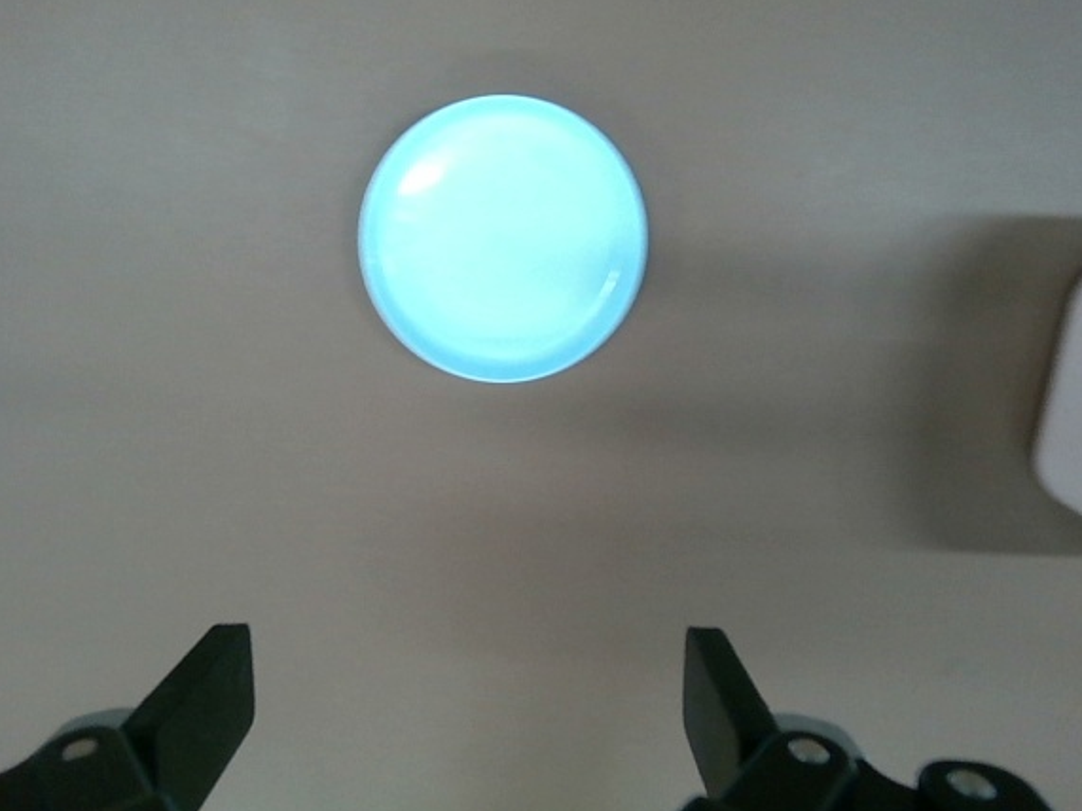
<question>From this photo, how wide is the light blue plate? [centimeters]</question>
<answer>around 18.9 cm</answer>
